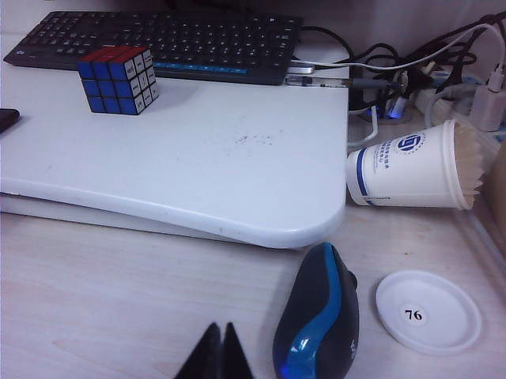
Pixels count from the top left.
The camera is separated from the blue-black mouse at 318,318 by 193 mm.
Relative to my fingers, the tipped paper cup at 411,166 is on my right.
Taken left-right from the claw, the blue-black mouse at 318,318 is located 40 mm right.
Relative to the jaws, the side-to-side position of the phone at 6,118 is 263 mm left.
Counting only the direction the gripper points, the white lid at 427,310 is ahead of the jaw tips by 116 mm.
Compared with the jaws, the white lid at 427,310 is off to the right.
